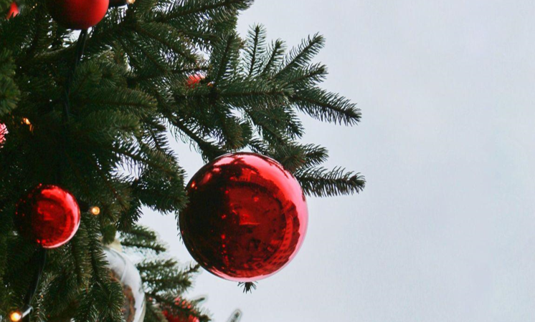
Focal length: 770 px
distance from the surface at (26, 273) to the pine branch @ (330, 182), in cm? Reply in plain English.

The distance separating the surface at (26, 273) and the pine branch @ (330, 182) is roughly 38 cm.

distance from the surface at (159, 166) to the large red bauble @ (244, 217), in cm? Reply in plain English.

The distance separating the surface at (159, 166) and the large red bauble @ (244, 217) is roughly 11 cm.

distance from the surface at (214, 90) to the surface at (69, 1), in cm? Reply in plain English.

The distance separating the surface at (214, 90) and the surface at (69, 1) is roughly 20 cm.

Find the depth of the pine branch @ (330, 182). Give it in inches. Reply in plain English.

In camera coordinates, the pine branch @ (330, 182) has a depth of 38 in.

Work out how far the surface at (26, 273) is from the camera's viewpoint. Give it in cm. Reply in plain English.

The z-distance from the camera to the surface at (26, 273) is 86 cm.

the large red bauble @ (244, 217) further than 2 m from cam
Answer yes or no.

no

